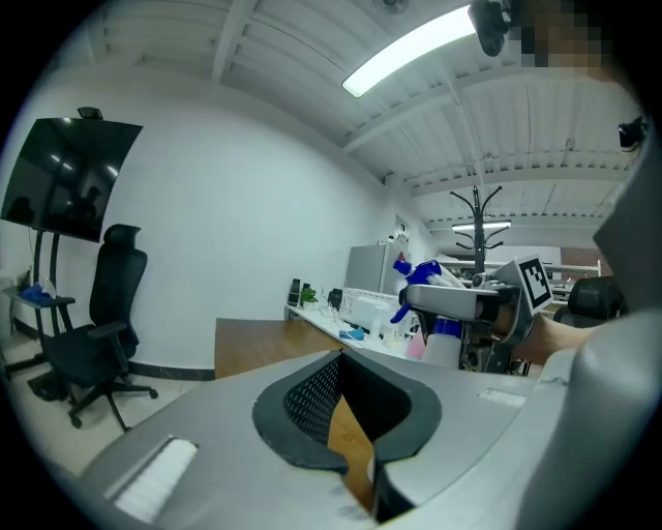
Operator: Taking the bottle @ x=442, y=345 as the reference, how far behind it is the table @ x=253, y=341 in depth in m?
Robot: About 0.47 m.
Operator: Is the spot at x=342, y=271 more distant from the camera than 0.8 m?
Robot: Yes.
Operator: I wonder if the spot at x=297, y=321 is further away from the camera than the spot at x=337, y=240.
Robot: No.
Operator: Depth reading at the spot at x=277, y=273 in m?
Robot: About 1.32 m.
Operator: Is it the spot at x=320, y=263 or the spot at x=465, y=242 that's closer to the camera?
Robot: The spot at x=320, y=263.
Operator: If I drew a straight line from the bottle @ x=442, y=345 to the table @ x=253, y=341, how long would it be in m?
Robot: About 0.71 m.
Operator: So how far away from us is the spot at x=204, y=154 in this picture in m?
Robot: About 0.85 m.
